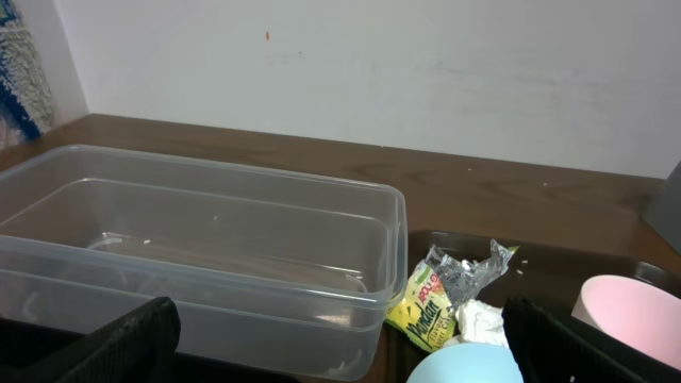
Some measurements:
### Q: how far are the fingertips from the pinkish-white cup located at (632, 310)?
24.2 cm.

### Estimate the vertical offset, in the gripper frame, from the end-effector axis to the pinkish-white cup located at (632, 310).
Down: 10.1 cm.

